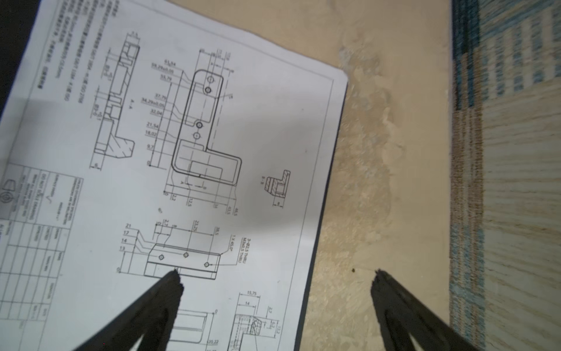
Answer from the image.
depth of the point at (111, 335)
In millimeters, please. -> ~60 millimeters
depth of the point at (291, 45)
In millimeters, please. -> ~162 millimeters
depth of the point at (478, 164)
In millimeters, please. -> ~224 millimeters
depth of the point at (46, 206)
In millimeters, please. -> ~121 millimeters
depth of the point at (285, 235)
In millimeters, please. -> ~158 millimeters
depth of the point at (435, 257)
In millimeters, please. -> ~195 millimeters
